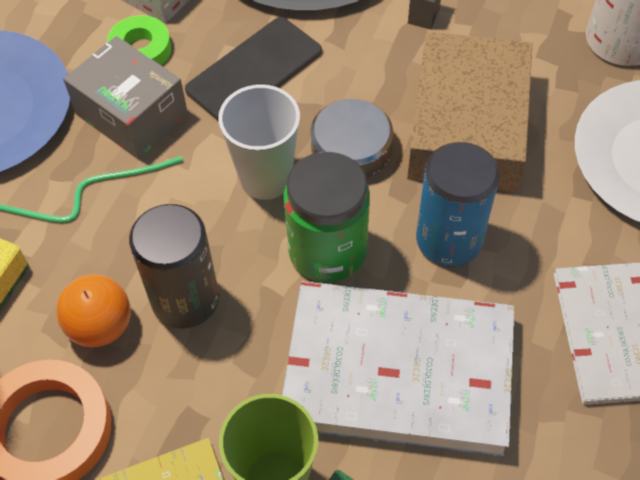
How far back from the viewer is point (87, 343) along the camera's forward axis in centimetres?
88.4

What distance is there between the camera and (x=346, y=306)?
90.4cm

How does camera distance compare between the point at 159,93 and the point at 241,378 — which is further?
the point at 159,93

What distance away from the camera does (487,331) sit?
2.919 ft

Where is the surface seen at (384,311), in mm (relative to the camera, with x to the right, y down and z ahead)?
(59, 66, 901)

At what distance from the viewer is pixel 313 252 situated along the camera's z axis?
896mm

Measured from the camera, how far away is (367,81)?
1.075 metres

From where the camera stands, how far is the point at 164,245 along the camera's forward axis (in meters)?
0.830

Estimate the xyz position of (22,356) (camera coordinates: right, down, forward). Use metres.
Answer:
(-0.277, 0.109, 0.912)

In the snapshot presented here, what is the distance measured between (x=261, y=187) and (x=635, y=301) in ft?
1.231

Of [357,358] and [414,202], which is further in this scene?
[414,202]

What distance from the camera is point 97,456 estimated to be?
85.4 cm

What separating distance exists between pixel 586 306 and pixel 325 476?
0.293 m

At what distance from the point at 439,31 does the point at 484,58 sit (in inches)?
4.34

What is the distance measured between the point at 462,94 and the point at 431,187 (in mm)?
173

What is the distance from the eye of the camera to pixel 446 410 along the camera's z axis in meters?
0.852

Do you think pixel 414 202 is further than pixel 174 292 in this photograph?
Yes
